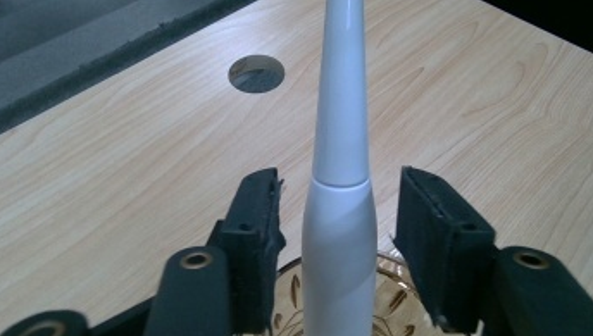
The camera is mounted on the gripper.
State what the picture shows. The picture shows a pale, tapered rod between a gripper's open dark fingers, above an amber transparent dish on a light wood-grain surface.
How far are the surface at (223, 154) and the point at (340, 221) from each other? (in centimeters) 20.5 centimeters
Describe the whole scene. A smooth, pale whitish rod that narrows toward the top stands between the two dark fingers of a gripper. Below it is a patterned, amber-tinted transparent dish on a light wood-grain surface. The surface has a round hole in it, and a dark grey edge runs along the upper left.
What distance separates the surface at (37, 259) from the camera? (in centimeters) 23.5 centimeters
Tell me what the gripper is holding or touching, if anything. The gripper doesn't appear to be holding anything, as its fingers are open on either side of a pale rod with visible gaps.
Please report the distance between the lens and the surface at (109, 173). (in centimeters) 27.1 centimeters
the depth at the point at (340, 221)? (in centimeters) 8.8 centimeters
